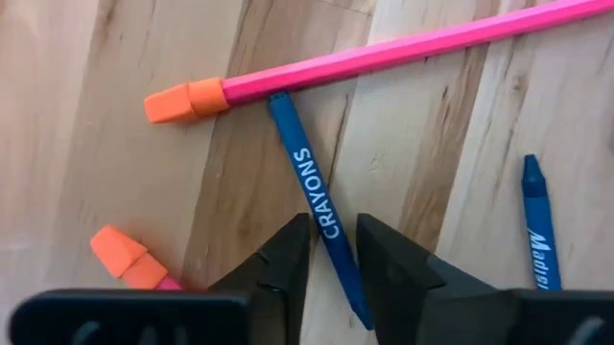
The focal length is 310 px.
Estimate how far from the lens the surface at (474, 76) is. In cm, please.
10.9 centimeters
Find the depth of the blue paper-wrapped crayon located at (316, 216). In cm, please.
10.3 centimeters
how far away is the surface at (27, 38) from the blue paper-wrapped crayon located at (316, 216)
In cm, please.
10.6 centimeters
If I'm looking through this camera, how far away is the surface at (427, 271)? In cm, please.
6.6 centimeters
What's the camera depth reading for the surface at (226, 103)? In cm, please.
9.9 centimeters
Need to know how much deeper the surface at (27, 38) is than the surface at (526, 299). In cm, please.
5.9 centimeters
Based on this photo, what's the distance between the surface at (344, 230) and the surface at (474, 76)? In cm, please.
7.1 centimeters
